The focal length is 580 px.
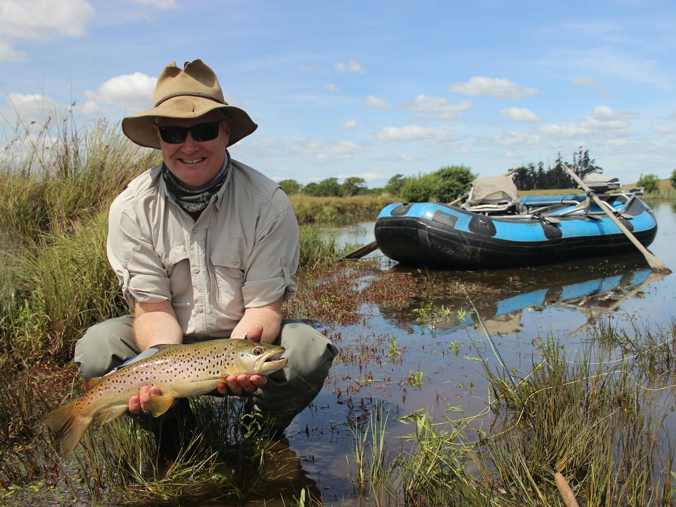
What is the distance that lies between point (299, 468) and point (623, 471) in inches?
68.8

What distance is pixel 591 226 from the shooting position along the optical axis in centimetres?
1226

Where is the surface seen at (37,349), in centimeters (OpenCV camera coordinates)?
(-264, 84, 507)

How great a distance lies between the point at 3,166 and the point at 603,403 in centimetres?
818

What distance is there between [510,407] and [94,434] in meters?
2.72

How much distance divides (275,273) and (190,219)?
62 centimetres

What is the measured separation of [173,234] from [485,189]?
32.9 feet

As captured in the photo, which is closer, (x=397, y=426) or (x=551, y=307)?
(x=397, y=426)

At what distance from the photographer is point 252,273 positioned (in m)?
3.51

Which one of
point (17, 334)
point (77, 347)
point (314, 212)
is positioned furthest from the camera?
point (314, 212)

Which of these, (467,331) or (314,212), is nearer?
(467,331)

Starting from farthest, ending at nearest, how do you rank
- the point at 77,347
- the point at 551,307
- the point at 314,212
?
the point at 314,212 → the point at 551,307 → the point at 77,347

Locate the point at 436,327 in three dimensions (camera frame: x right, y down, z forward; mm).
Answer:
(1113, 840, 6555)

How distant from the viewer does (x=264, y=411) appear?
358cm

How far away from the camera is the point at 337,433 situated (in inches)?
152

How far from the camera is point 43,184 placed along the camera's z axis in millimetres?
7875

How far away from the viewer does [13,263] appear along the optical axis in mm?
6059

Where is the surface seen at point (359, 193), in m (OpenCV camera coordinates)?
(1.70, -4.70, 45.16)

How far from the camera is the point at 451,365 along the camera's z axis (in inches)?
205

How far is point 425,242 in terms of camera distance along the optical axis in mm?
10602

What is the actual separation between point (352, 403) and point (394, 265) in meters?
7.86

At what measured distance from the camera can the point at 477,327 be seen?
6.63 m

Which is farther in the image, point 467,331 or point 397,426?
point 467,331
